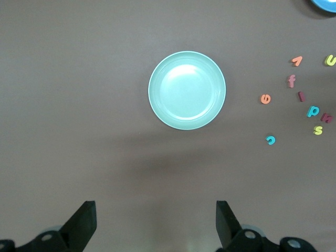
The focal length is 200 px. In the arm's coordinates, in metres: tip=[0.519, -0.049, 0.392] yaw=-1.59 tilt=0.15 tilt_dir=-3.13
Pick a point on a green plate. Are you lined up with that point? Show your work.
Green plate: at (187, 91)
Where the gripper would land: (164, 117)
Offset right in the image ≈ 0.061 m
Offset up in the image ≈ 0.066 m
Image right, in the arm's axes = (cos(yaw), sin(yaw)) = (cos(-1.59), sin(-1.59)) = (-0.019, -1.000)
Image up, in the arm's axes = (-sin(yaw), cos(yaw)) = (1.000, -0.019)
Move = offset right × image right + offset up × image up = 0.061 × (-0.019, -1.000) + 0.066 × (1.000, -0.019) = (0.065, -0.062) m
Target = tip + move = (0.519, -0.049) + (0.065, -0.062) = (0.584, -0.111) m
Length of the move = √(0.065² + (-0.062)²) = 0.090 m
Lined up (within 0.02 m)? 0.090 ≥ 0.02, so no
